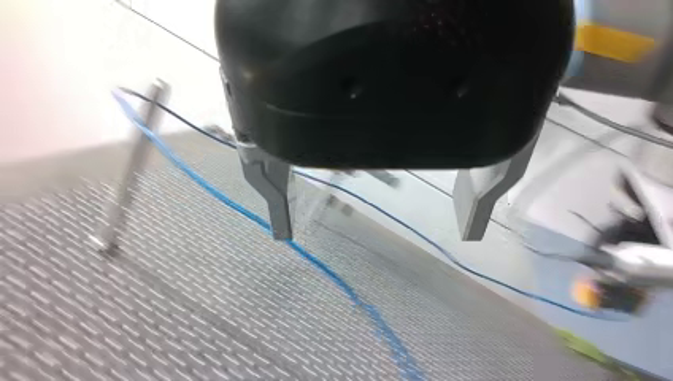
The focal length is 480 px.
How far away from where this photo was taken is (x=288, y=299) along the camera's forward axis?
49.7 centimetres

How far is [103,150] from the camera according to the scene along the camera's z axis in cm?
58.1

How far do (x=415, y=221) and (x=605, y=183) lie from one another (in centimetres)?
58.9

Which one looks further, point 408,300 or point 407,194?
point 407,194

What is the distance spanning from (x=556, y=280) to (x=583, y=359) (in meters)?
0.306

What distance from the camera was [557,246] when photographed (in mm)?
1239

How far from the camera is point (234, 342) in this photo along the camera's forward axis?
0.399 meters

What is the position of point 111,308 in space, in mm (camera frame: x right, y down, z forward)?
(-173, 77, 364)

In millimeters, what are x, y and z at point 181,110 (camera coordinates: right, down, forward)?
(-441, -263, 1332)

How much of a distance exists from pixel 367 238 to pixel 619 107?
3.279 feet

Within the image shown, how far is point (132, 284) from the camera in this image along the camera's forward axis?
0.399 metres

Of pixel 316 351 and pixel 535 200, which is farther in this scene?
pixel 535 200

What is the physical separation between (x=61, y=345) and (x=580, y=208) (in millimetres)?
1443

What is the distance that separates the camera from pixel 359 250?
708mm

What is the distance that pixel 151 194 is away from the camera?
0.546 meters

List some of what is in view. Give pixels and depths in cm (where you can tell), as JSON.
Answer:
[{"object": "blue cable", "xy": [318, 265]}, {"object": "upright post", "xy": [130, 170], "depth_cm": 39.3}, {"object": "counter", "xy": [159, 316], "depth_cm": 38.2}]

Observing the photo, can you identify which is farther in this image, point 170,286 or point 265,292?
point 265,292

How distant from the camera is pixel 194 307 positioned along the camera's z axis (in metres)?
0.412
